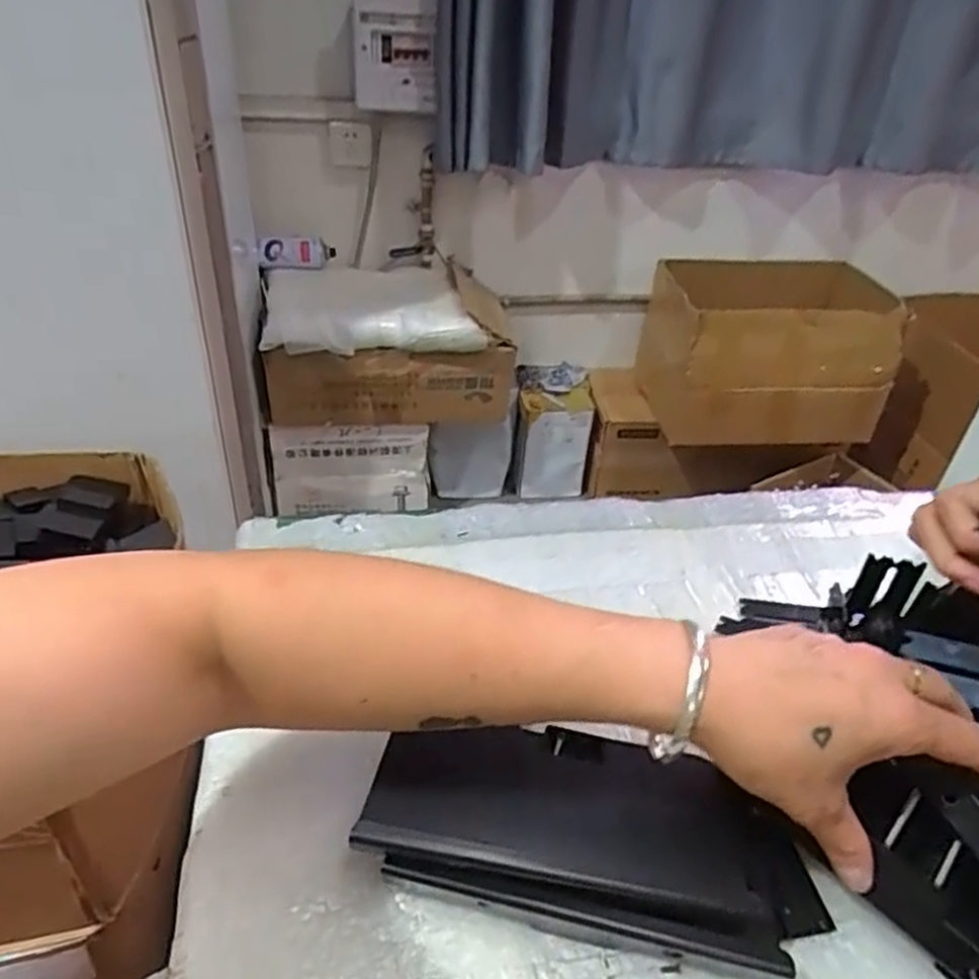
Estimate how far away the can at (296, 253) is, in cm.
159.9
